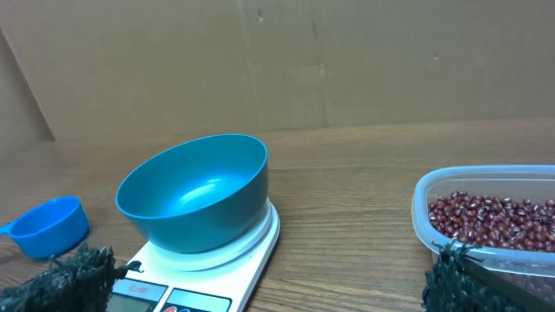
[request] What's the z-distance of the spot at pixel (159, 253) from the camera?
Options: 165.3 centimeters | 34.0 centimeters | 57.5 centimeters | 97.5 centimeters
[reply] 34.0 centimeters
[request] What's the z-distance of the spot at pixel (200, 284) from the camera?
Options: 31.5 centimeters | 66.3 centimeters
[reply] 31.5 centimeters
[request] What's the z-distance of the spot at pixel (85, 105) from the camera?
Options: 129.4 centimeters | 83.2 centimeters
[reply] 83.2 centimeters
